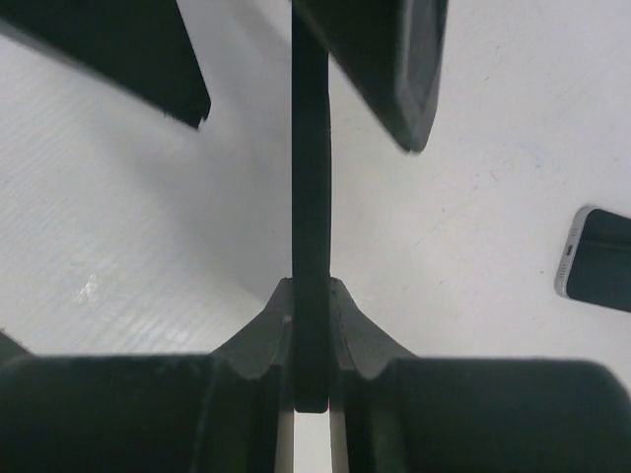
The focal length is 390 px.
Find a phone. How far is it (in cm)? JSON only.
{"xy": [595, 268], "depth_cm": 28.4}
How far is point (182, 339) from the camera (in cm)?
21.6
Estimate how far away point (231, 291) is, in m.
0.219
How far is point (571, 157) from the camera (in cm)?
27.0
